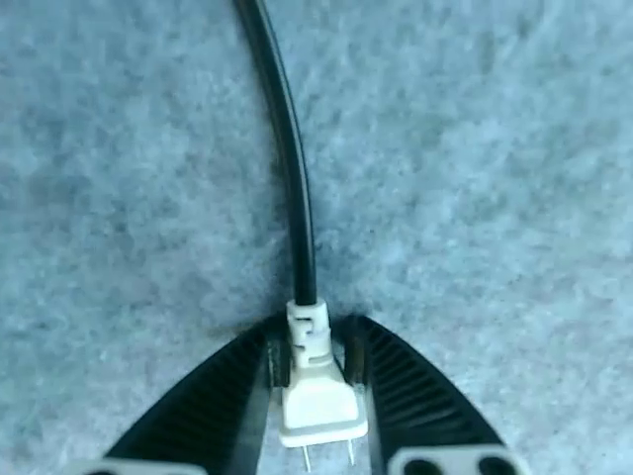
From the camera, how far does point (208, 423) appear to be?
0.085m

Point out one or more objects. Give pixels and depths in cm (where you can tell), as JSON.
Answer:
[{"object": "white two-prong plug", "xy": [319, 396], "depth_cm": 10.9}, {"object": "black cord", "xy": [281, 148]}]

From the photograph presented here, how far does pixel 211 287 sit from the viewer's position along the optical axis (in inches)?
4.40

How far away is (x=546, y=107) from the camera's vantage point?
0.102 meters

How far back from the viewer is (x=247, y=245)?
10.8 centimetres

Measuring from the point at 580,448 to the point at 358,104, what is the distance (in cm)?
14.1

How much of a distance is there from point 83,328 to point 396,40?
0.330 ft

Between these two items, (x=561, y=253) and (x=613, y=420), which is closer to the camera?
(x=561, y=253)

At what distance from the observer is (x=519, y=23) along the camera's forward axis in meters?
0.094

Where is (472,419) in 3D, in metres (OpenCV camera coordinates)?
(0.028, 0.035, 0.087)

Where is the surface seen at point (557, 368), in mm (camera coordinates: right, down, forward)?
(70, 40, 137)

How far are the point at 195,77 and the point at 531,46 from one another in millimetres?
72

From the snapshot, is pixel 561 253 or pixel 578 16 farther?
pixel 561 253

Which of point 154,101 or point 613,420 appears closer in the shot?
point 154,101

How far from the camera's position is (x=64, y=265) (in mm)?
105

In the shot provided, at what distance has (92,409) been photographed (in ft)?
0.402

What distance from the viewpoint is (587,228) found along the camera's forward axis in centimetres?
11.7

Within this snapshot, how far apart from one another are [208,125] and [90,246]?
40 mm
